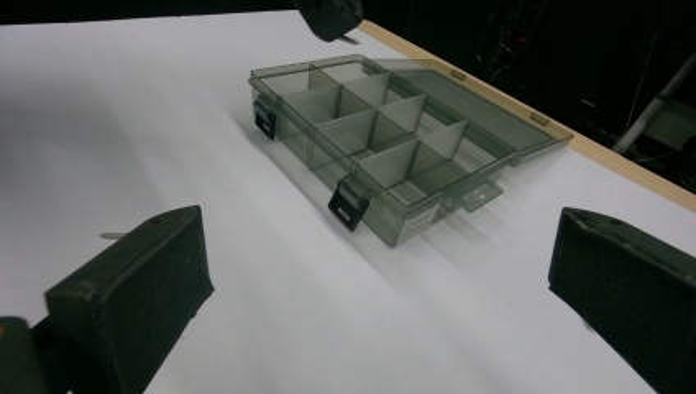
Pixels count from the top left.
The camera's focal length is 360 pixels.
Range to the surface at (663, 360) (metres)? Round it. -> approx. 0.06 m
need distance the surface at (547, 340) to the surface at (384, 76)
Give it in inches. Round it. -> approx. 10 in
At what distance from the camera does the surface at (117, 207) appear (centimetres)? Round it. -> approx. 23 cm
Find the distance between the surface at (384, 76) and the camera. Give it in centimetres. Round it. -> approx. 35 cm
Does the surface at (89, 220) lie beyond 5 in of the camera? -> yep
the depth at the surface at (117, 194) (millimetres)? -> approx. 239 mm
